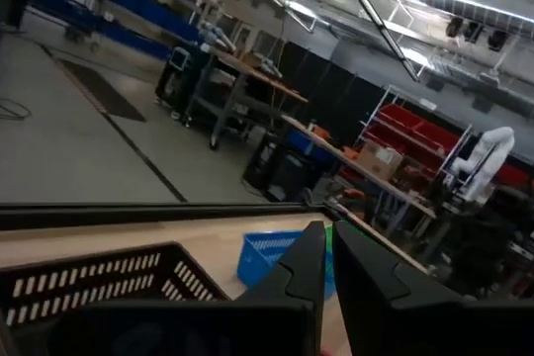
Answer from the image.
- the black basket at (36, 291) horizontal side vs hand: left
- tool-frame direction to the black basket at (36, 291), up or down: down
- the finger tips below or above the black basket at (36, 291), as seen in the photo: above
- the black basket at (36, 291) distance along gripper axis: 94 mm
